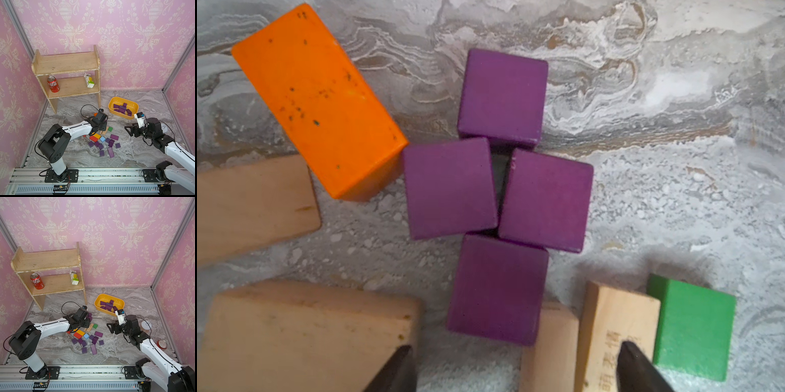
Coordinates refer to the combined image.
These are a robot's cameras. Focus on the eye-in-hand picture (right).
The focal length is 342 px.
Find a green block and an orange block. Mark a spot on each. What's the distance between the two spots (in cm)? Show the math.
Green block: pixel (693, 327), depth ≈ 13.0 cm
Orange block: pixel (319, 98), depth ≈ 11.3 cm
Difference in the image plane ≈ 15.4 cm
Depth difference = 13.0 − 11.3 = 1.7 cm
Straight-line distance = √(difference in the image plane² + depth difference²) = √(15.4² + 1.7²) = 15.5 cm
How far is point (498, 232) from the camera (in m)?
0.116
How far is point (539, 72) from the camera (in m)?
0.123
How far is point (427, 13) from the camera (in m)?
0.152
